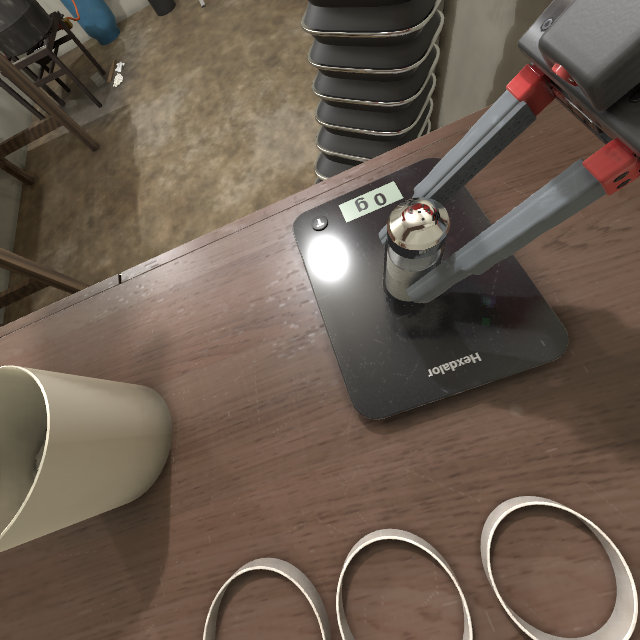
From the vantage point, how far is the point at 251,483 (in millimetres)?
241

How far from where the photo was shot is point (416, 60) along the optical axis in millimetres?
670

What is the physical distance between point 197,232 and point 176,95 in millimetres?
1284

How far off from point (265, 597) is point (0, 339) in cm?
46.1

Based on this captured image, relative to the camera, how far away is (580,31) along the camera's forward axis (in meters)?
0.093

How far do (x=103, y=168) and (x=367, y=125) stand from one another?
204.8 centimetres

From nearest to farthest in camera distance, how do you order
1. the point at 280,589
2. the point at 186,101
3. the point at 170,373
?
the point at 280,589 < the point at 170,373 < the point at 186,101

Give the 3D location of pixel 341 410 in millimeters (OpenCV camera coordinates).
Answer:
(19, 79, 242)

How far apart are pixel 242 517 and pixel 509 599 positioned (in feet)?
0.646

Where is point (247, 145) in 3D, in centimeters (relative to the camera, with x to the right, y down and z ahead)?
(-43.2, -104.0, 165.5)

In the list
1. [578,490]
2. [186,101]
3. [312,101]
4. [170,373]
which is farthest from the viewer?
[186,101]

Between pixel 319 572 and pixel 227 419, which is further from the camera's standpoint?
pixel 227 419

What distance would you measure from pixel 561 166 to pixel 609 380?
20.0 centimetres

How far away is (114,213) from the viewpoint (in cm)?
175.2

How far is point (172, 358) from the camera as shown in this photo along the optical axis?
300 mm

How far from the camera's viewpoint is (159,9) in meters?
2.406

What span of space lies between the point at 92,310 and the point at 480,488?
17.77 inches

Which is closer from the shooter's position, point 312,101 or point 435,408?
point 435,408

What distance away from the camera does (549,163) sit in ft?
0.878

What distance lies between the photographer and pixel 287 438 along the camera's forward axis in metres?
0.246

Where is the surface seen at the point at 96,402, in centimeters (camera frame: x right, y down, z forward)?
(-17.2, 6.3, 21.3)

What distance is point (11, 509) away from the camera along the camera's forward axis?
0.221 m

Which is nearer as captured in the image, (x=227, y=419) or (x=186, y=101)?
(x=227, y=419)
